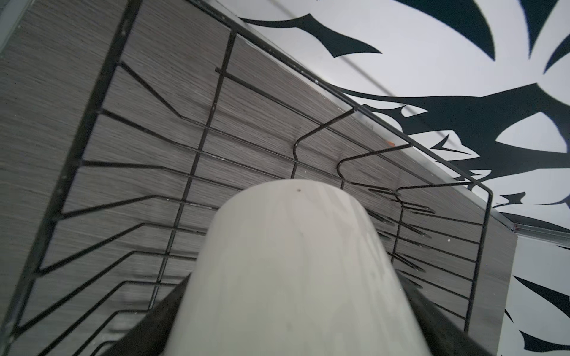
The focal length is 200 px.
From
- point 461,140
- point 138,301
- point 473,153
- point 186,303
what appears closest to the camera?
point 186,303

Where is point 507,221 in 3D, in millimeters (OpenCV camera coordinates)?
(721, 157, 657)

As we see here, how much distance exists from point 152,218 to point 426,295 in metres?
0.53

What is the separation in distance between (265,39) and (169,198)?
0.23 m

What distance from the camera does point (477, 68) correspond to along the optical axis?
0.22 metres

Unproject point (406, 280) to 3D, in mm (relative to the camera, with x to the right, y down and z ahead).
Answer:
(49, 43, 85)

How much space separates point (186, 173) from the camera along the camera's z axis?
21.7 cm

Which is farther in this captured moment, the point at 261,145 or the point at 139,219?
the point at 261,145

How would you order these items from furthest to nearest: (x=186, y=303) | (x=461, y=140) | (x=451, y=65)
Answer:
(x=461, y=140)
(x=451, y=65)
(x=186, y=303)

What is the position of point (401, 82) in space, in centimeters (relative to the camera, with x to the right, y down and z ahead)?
(15.4, -11.6, 27.7)

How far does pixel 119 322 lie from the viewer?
19.3 cm

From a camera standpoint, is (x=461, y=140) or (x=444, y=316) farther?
(x=461, y=140)

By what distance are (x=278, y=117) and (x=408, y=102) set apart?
20.7 centimetres

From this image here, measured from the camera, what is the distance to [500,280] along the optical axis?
59.8cm

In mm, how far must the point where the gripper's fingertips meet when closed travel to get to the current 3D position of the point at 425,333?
53

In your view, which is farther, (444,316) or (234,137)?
(234,137)

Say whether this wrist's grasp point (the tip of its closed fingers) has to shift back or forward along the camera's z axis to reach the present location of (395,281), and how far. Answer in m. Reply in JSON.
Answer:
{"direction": "back", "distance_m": 0.027}

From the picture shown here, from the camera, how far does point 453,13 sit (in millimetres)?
180

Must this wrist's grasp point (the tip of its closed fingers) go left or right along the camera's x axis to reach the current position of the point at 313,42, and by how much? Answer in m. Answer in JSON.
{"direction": "right", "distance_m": 0.031}

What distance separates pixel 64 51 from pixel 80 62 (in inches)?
0.48

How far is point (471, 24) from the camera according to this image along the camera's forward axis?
7.23 inches

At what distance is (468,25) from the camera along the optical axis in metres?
0.18

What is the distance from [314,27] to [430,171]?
0.37 metres

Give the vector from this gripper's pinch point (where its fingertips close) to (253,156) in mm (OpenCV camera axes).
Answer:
(-46, -68, 157)

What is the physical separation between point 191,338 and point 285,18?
11.28 inches

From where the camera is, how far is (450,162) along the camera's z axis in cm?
43.9

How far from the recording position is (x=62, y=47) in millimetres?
175
